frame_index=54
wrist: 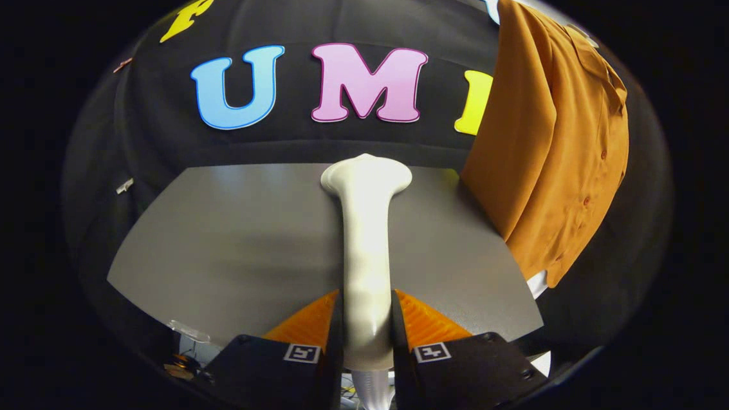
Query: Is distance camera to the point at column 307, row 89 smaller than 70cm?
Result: Yes.
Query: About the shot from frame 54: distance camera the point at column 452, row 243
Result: 21.1cm.
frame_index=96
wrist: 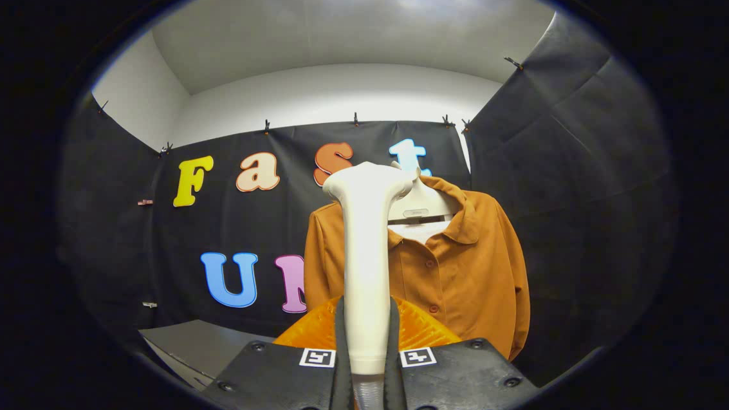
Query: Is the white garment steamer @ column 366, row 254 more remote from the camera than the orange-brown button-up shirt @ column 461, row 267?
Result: No.
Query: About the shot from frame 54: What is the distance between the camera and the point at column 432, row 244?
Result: 21.0cm.
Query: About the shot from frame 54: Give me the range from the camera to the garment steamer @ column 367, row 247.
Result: 16.2cm.
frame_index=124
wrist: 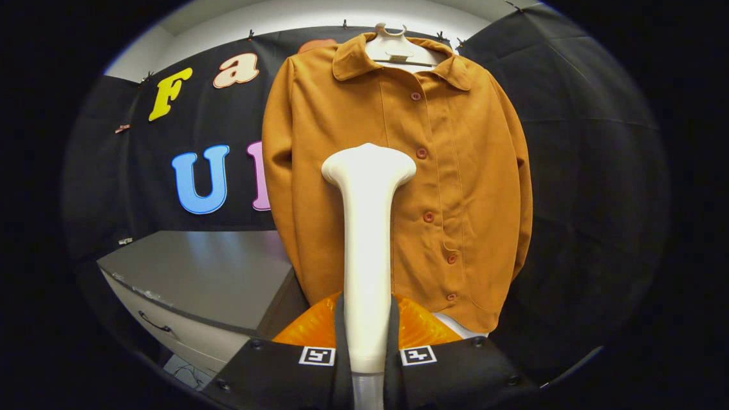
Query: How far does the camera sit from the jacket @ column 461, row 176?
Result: 28.1cm.
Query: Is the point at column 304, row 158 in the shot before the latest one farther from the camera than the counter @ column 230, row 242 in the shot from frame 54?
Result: Yes.
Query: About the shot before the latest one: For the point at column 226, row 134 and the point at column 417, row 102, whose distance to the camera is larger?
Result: The point at column 417, row 102.
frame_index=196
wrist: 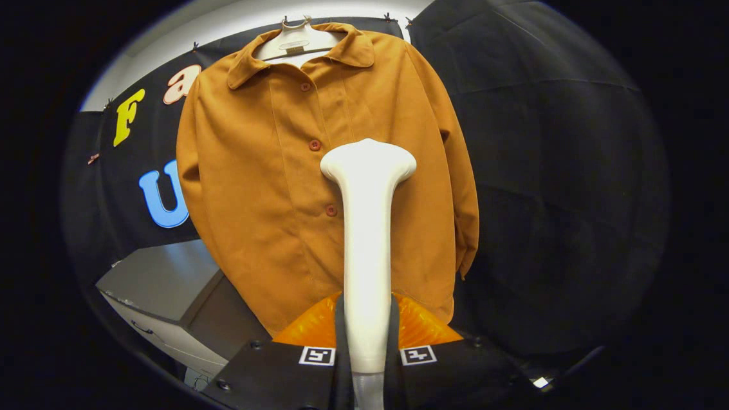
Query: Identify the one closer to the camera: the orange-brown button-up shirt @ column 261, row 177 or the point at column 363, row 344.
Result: The point at column 363, row 344.
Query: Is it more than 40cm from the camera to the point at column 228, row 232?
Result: No.
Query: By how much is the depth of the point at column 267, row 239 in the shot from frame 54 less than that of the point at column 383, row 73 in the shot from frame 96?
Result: 111.9cm.
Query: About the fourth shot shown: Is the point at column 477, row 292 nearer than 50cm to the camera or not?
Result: No.
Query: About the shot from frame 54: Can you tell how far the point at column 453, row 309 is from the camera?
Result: 14.8cm.
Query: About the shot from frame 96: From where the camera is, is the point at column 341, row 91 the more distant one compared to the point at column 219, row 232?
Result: Yes.
